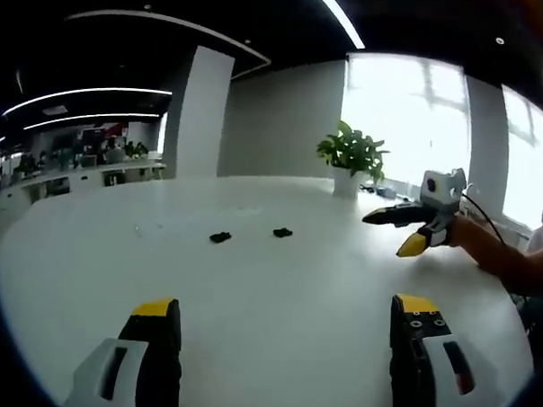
What is the Euclidean distance between the surface at column 331, row 112 and the surface at column 354, row 126 in m?
Answer:
About 0.37 m, straight-line.
Which lies at a shorter distance from the camera: the surface at column 331, row 112 or the surface at column 408, row 143?
Answer:
Closer: the surface at column 408, row 143
How far off is the surface at column 430, row 128 from whoever took this picture in m?
Answer:
Estimated at 1.56 m.
Depth of the surface at column 354, row 126 from the viewer in m?
Answer:
Estimated at 2.22 m.
Is the surface at column 196, row 138 in front of the surface at column 223, row 367, as seen from the camera? Write 1 for yes and 0 for no.
Answer:
0
Give the depth of the surface at column 417, row 235 relative to the camera. In m, please.
Answer:
Close to 0.20 m.
Using depth, how far is the surface at column 223, row 367 from the surface at column 417, row 235 in m?
Answer:
Around 0.27 m, point to point.
